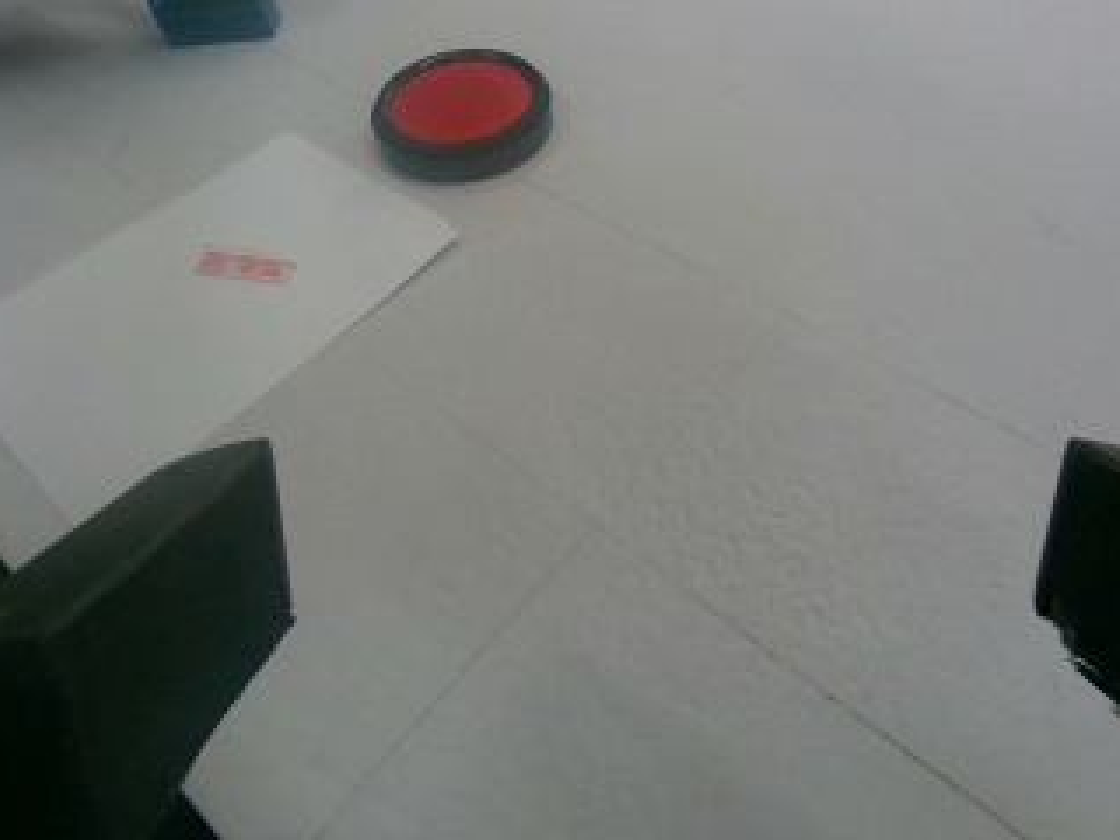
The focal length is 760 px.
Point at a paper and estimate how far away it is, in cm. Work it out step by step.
Location: (110, 365)
Opposite edges: (0, 437), (384, 186)
Apparent size = √((384 - 0)² + (437 - 186)²) = 459 px
Real size ≈ 14.7 cm
Depth = focal length · real size / apparent size = 760 · 14.7 / 459 = 24.3 cm
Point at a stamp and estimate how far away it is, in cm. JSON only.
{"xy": [229, 264], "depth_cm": 26.4}
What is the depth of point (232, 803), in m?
0.167
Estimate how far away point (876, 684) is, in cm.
17.1
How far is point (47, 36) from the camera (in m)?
0.361
